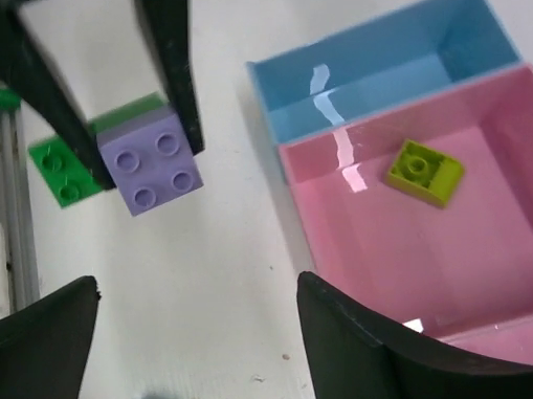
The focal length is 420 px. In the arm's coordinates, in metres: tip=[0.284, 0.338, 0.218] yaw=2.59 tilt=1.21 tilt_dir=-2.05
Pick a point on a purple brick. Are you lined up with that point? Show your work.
Purple brick: pixel (148, 156)
Where the gripper would land if lowered vertically: (257, 331)
Gap right in the picture: about -0.015 m
Gap up in the picture: about 0.046 m
Picture right, in the arm's axes = (cos(yaw), sin(yaw)) = (cos(2.59), sin(2.59)) = (-0.852, 0.524)
Picture up, in the arm's axes = (-sin(yaw), cos(yaw)) = (-0.524, -0.852)
Move = gap right * picture right + gap up * picture up = -0.015 * (-0.852, 0.524) + 0.046 * (-0.524, -0.852) = (-0.011, -0.047) m
New position = tip + move = (0.284, 0.338) + (-0.011, -0.047) = (0.273, 0.291) m
Distance to move = sqrt((-0.011)^2 + (-0.047)^2) = 0.048 m
Lined up (within 0.02 m)? 0.048 >= 0.02, so no
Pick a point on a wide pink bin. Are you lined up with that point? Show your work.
Wide pink bin: pixel (457, 269)
Where the gripper would land if lowered vertically: (257, 331)
Gap right in the picture: about 0.149 m
Gap up in the picture: about 0.038 m
Picture right, in the arm's axes = (cos(yaw), sin(yaw)) = (cos(2.59), sin(2.59)) = (-0.852, 0.524)
Picture up, in the arm's axes = (-sin(yaw), cos(yaw)) = (-0.524, -0.852)
Move = gap right * picture right + gap up * picture up = 0.149 * (-0.852, 0.524) + 0.038 * (-0.524, -0.852) = (-0.147, 0.046) m
New position = tip + move = (0.284, 0.338) + (-0.147, 0.046) = (0.137, 0.384) m
Distance to move = sqrt((-0.147)^2 + 0.046^2) = 0.154 m
Lined up (within 0.02 m)? 0.154 >= 0.02, so no
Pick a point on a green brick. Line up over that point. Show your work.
Green brick: pixel (422, 172)
Where the gripper would land if lowered vertically: (257, 331)
Gap right in the picture: about 0.132 m
Gap up in the picture: about 0.107 m
Picture right, in the arm's axes = (cos(yaw), sin(yaw)) = (cos(2.59), sin(2.59)) = (-0.852, 0.524)
Picture up, in the arm's axes = (-sin(yaw), cos(yaw)) = (-0.524, -0.852)
Move = gap right * picture right + gap up * picture up = 0.132 * (-0.852, 0.524) + 0.107 * (-0.524, -0.852) = (-0.169, -0.022) m
New position = tip + move = (0.284, 0.338) + (-0.169, -0.022) = (0.115, 0.316) m
Distance to move = sqrt((-0.169)^2 + (-0.022)^2) = 0.170 m
Lined up to begin with (within 0.02 m)? 0.170 >= 0.02, so no
